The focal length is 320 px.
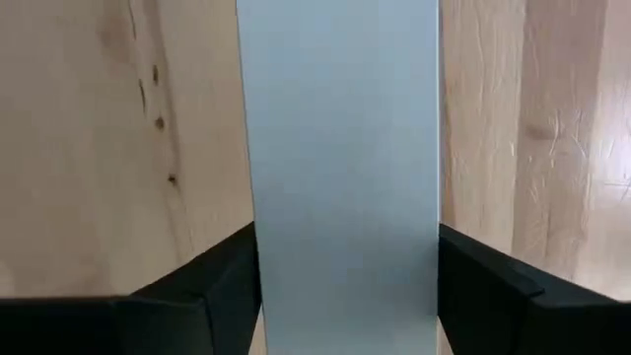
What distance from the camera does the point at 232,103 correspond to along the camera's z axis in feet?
0.49

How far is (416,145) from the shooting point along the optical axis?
0.08 metres

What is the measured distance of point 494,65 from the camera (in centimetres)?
15.8

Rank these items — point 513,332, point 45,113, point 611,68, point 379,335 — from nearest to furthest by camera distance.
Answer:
point 513,332 < point 379,335 < point 45,113 < point 611,68

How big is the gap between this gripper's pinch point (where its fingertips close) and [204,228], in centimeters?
8.5

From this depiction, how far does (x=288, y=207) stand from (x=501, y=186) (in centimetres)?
14.3

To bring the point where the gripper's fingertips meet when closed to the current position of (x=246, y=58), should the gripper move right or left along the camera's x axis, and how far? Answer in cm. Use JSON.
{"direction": "left", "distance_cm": 2.7}

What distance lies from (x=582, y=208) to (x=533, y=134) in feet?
0.19

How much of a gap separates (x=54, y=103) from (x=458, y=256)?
0.17m

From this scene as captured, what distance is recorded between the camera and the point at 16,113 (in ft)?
0.46

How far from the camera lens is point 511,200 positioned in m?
0.18

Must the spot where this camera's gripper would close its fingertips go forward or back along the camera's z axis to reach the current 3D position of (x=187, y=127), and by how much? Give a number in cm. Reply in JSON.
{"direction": "forward", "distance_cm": 3.9}

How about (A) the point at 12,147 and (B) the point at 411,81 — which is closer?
(B) the point at 411,81

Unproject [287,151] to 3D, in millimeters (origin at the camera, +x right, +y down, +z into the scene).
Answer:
(-7, -7, 80)

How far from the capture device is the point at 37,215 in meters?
0.15

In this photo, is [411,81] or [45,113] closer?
[411,81]

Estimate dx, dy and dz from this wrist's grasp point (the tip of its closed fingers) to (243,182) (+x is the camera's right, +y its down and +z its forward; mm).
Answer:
(-46, -17, 48)

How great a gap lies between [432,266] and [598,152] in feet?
0.53

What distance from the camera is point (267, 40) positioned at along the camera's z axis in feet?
0.25

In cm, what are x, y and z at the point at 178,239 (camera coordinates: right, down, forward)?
(-6.9, 3.0, 16.1)

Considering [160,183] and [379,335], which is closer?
[379,335]

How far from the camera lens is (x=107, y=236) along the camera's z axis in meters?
0.16

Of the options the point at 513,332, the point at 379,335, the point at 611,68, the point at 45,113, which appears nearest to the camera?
the point at 513,332

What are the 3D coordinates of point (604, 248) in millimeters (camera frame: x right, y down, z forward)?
(176, 42, 192)

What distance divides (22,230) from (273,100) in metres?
0.15

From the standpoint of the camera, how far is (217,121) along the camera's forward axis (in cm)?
14.9

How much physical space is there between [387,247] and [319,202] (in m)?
0.02
